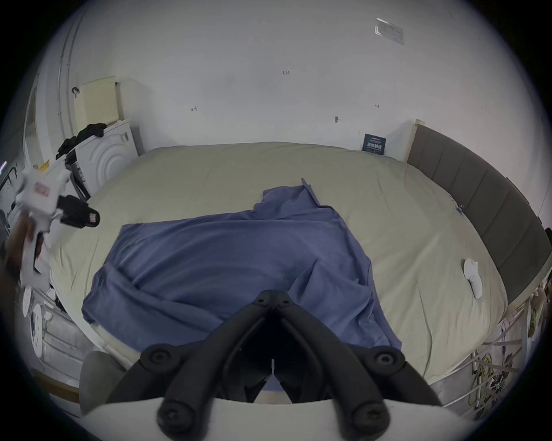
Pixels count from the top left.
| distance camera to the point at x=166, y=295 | 25 cm |
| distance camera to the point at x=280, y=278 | 29 cm |
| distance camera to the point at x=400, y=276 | 28 cm |
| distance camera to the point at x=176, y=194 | 49 cm |
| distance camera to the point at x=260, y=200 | 47 cm |
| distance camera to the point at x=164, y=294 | 25 cm |
